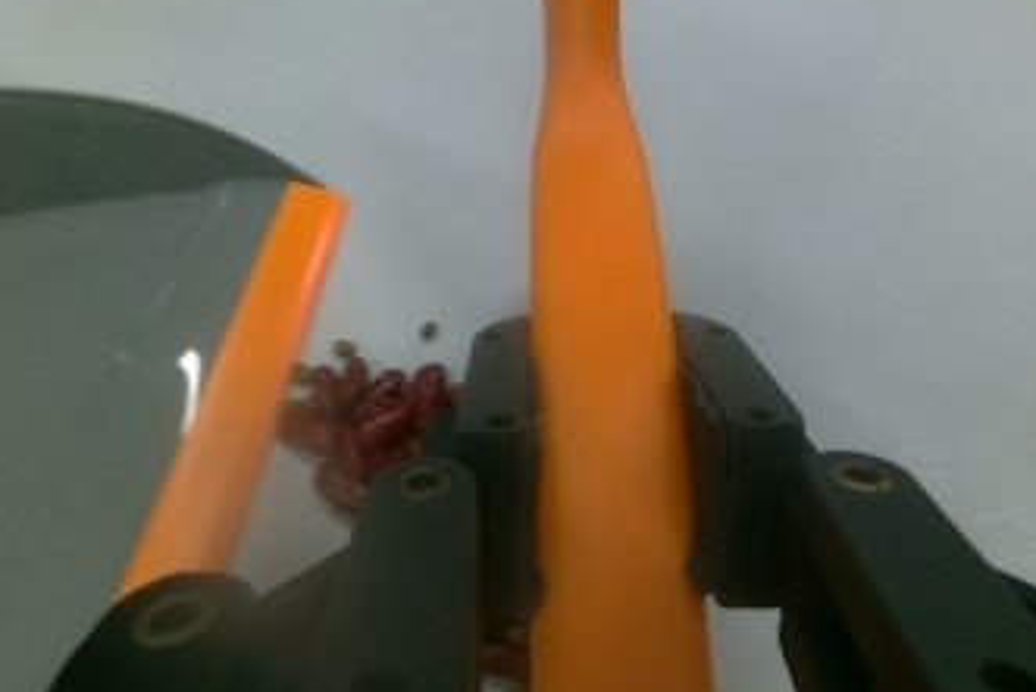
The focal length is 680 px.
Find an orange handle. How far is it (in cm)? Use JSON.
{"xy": [198, 511], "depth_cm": 13.4}
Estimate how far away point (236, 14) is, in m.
0.243
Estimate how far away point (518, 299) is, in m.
0.184
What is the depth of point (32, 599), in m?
0.130
